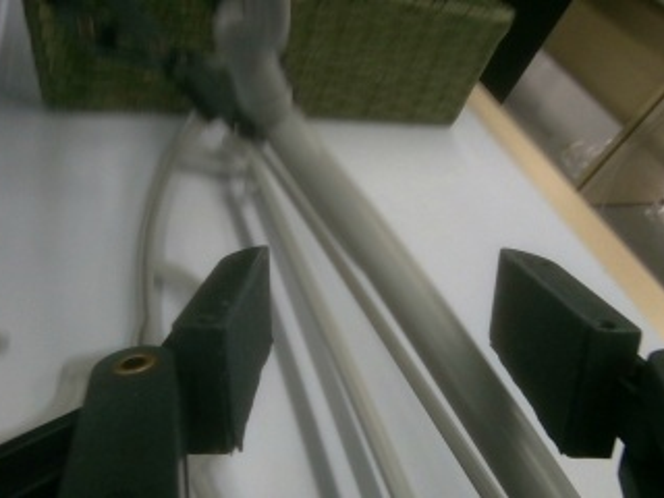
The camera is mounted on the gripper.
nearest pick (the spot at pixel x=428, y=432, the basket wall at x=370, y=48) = spot at pixel x=428, y=432
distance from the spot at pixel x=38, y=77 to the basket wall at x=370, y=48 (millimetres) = 249
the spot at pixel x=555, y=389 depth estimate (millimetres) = 79
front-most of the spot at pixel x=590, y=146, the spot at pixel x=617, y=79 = spot at pixel x=617, y=79
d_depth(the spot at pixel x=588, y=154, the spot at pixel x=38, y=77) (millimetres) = 1720
